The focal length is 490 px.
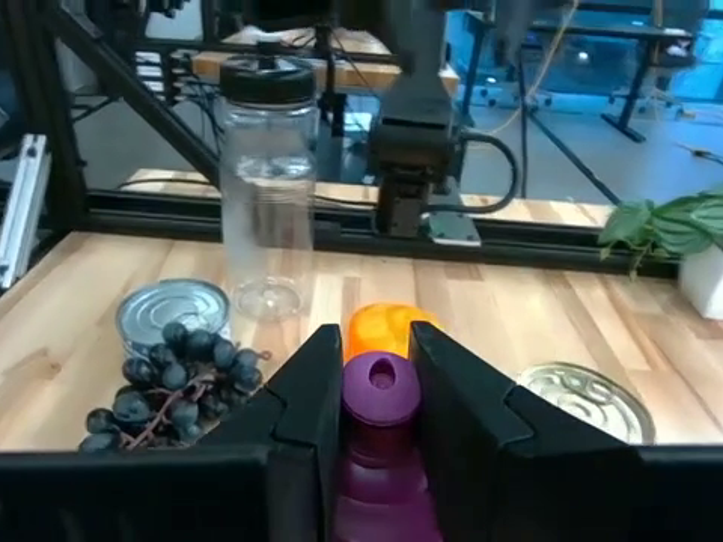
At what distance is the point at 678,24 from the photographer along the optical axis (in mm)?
4087

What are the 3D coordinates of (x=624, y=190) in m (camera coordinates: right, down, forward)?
(1.612, -0.496, 3.070)

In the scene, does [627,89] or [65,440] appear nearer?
[65,440]

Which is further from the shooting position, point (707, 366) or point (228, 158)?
point (707, 366)

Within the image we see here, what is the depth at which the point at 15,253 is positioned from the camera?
439 mm

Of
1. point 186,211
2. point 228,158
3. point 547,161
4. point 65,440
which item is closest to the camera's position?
point 65,440

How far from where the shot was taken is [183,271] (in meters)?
0.475

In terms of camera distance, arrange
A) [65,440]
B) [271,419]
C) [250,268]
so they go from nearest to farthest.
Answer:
1. [271,419]
2. [65,440]
3. [250,268]

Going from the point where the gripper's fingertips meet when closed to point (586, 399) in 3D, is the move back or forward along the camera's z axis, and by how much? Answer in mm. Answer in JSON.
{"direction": "forward", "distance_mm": 211}

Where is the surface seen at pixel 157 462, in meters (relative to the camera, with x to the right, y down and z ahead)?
(-0.014, 0.013, 0.033)

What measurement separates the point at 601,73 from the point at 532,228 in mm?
4432

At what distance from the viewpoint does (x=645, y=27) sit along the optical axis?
4.057 metres

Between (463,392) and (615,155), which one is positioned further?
(615,155)

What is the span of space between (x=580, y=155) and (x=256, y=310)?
11.976 ft

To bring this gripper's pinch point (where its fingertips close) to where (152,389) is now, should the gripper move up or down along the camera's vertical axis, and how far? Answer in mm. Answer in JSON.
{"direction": "down", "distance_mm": 58}

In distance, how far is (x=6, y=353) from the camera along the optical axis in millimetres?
361

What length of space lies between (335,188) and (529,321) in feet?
1.059

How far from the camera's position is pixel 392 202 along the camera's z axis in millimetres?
503

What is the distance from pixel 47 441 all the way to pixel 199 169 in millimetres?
283

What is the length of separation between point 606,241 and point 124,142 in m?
2.949

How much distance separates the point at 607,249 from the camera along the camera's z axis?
0.531 m

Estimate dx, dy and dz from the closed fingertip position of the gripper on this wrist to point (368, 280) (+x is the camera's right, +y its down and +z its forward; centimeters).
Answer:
(0.1, -0.8, 38.1)

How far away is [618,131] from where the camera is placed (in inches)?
164.01

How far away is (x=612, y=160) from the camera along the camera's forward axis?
11.653ft

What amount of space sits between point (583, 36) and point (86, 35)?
181.41 inches

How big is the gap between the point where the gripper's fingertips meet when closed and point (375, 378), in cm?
1.7

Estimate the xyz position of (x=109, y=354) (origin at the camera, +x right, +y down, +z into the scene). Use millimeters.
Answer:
(-196, 65, 371)
